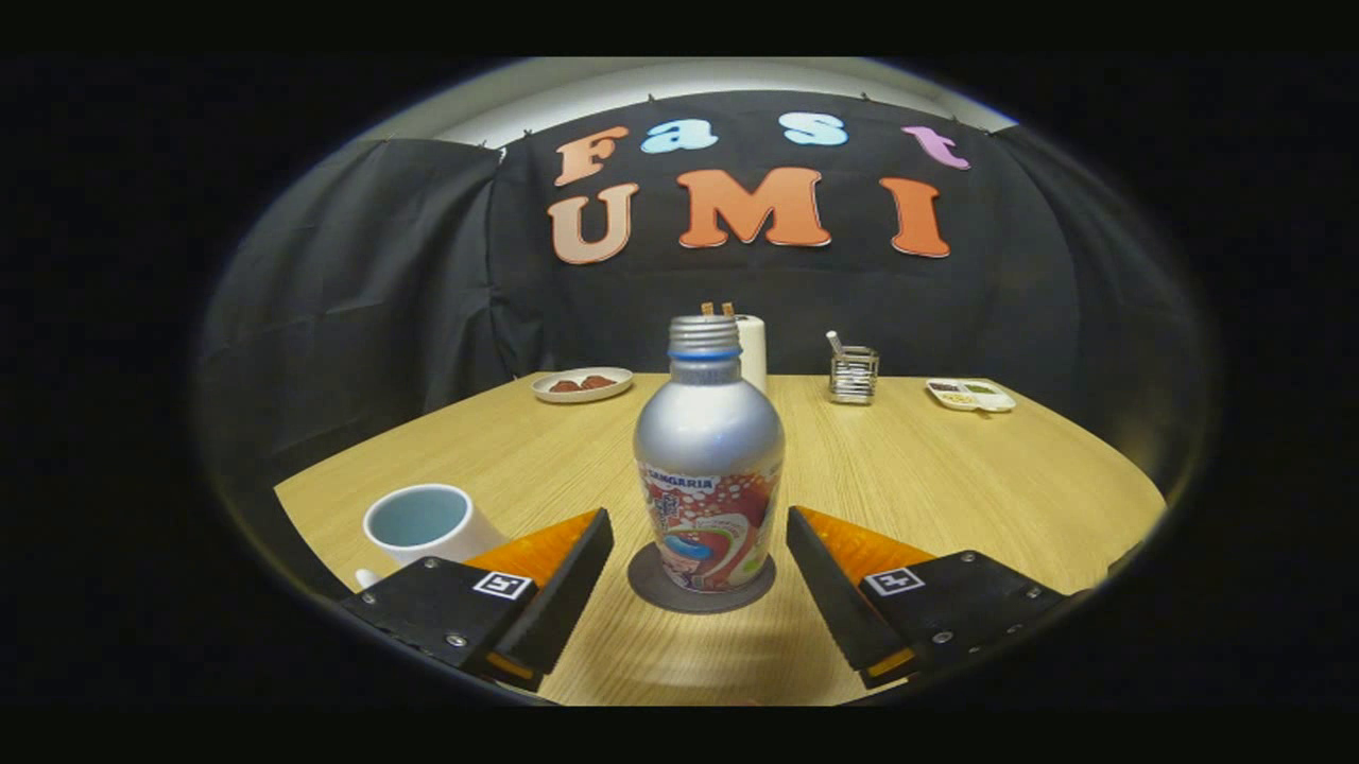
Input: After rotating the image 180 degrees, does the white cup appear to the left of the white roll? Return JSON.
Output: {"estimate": "no"}
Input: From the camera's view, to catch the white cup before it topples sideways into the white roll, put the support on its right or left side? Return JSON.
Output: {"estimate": "right"}
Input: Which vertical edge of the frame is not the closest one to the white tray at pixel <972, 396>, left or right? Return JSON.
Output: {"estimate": "left"}
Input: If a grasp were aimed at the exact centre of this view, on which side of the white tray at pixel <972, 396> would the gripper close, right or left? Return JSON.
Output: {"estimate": "left"}
